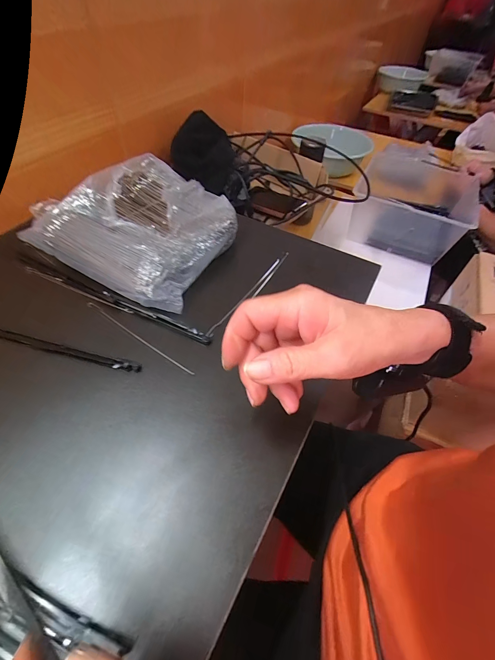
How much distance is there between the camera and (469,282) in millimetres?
556

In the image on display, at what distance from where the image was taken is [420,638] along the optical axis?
19.8cm

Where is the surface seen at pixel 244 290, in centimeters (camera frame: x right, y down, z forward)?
(-0.5, -7.0, 52.7)

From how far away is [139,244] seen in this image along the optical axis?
0.347m

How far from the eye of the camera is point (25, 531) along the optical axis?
0.693 feet

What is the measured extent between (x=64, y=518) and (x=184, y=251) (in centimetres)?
28.1

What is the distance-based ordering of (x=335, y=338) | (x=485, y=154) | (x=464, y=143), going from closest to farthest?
(x=335, y=338)
(x=485, y=154)
(x=464, y=143)

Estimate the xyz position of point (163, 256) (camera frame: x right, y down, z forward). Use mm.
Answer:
(-98, -86, 344)

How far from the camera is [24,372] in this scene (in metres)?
0.296

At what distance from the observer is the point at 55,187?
667 millimetres

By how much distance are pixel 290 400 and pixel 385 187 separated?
3.716 feet

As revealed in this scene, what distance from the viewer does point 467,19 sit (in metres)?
1.776

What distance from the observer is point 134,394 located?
0.286 metres

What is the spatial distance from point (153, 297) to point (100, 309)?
0.236ft

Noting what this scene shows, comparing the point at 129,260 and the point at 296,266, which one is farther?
the point at 296,266

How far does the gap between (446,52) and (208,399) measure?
280.8 cm

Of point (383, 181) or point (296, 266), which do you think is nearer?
point (296, 266)

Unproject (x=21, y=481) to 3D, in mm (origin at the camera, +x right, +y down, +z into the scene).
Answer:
(-175, 117, 229)

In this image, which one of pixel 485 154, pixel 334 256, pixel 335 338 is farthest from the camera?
pixel 485 154

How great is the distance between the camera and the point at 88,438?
256 mm

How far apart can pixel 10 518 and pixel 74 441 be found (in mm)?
61

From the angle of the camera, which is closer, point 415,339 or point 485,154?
point 415,339

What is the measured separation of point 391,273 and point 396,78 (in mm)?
2042
